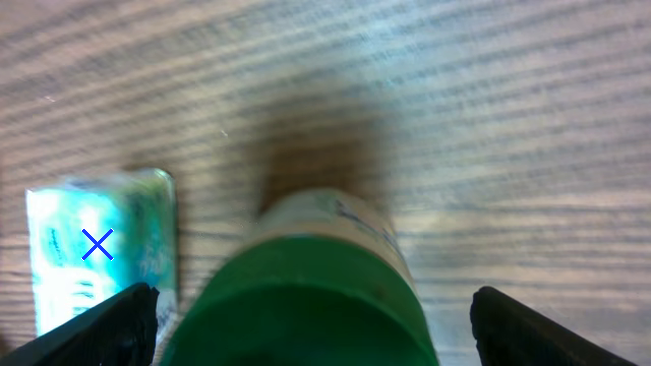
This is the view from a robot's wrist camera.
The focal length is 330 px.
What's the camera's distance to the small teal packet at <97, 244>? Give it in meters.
Estimated at 0.105 m.

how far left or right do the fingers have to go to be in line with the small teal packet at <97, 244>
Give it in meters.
0.072 m to the left.

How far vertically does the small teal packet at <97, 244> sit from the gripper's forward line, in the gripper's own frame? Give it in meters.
A correction of 0.009 m up.

